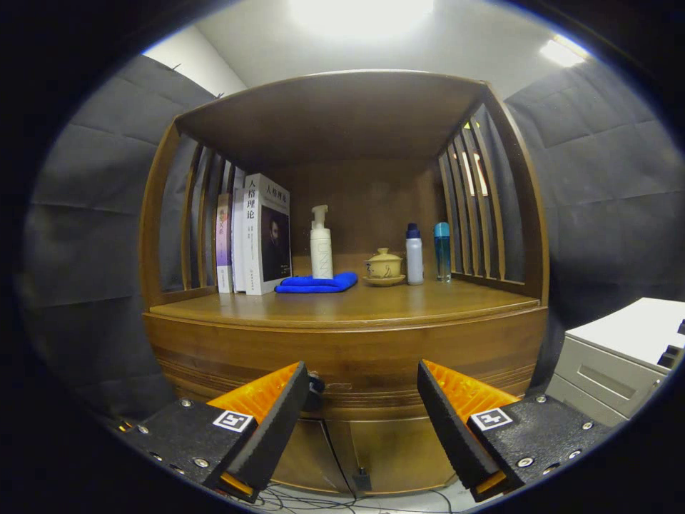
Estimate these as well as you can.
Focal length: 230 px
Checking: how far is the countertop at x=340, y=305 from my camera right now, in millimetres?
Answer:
301 mm
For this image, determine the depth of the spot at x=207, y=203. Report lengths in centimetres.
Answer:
43 cm
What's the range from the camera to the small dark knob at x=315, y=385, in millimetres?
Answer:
208 mm
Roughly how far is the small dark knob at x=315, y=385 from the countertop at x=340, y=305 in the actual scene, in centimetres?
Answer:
13 cm
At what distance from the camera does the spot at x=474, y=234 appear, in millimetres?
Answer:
384 mm
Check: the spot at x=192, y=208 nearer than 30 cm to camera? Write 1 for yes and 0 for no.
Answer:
0
